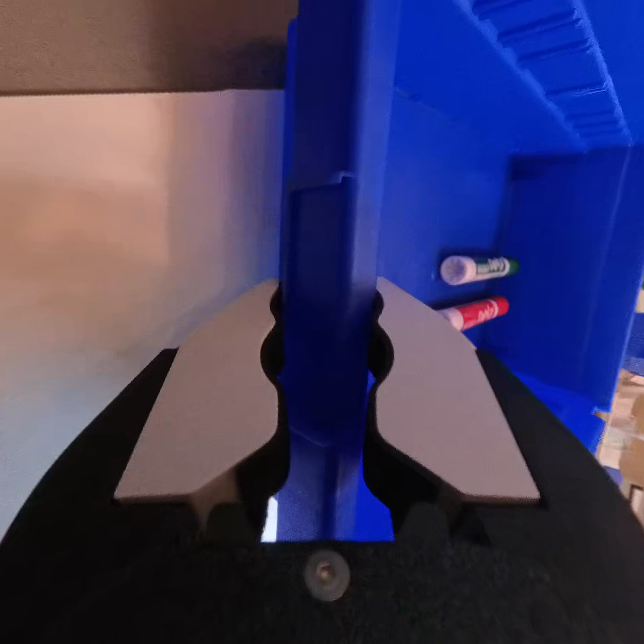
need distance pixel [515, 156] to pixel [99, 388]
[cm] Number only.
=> 32.7
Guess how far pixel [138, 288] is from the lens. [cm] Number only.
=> 11.9
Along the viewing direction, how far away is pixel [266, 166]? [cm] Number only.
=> 14.3
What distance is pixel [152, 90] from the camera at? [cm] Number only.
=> 11.0
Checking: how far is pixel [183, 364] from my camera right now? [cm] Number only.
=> 9.0
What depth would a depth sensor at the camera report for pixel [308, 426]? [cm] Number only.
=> 12.4
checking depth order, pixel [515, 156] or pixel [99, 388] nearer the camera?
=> pixel [99, 388]
